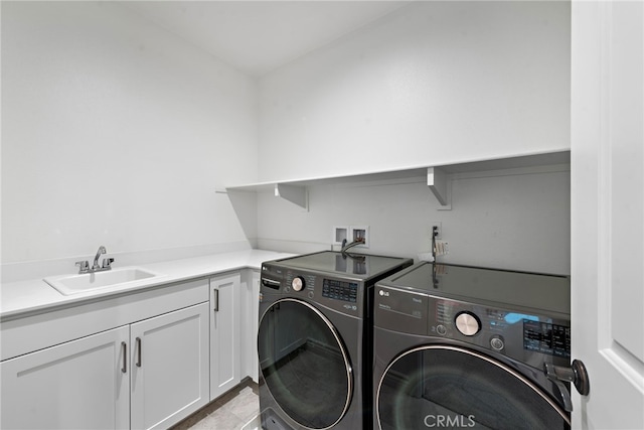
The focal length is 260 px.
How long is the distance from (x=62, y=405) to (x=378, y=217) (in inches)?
71.9

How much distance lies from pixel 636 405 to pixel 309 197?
194cm

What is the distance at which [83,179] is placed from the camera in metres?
1.56

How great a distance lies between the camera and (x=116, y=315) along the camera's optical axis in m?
1.21

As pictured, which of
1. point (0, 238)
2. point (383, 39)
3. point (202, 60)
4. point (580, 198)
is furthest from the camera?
point (202, 60)

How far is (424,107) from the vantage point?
1610 millimetres

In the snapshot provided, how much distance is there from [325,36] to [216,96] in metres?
1.05

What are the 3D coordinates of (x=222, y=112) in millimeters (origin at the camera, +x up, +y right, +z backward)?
(929, -897, -2312)

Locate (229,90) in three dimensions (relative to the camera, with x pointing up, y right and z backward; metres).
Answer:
(1.15, -0.85, -2.36)

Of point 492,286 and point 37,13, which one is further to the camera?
point 37,13

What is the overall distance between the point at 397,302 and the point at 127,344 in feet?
4.26

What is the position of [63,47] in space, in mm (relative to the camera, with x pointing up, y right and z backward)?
(976, -1508, -1492)

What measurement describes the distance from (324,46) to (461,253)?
1885mm

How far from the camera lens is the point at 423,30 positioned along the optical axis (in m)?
1.62

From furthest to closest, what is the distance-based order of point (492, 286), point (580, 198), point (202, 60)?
1. point (202, 60)
2. point (492, 286)
3. point (580, 198)

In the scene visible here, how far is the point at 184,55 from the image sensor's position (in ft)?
6.72

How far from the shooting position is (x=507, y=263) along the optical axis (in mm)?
1357

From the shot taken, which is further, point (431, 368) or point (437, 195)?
point (437, 195)

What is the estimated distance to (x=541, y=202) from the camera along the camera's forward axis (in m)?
1.27

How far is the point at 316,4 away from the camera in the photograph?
1700mm

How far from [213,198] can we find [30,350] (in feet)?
4.72

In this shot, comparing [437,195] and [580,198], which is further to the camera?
[437,195]

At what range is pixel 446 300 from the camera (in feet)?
2.81
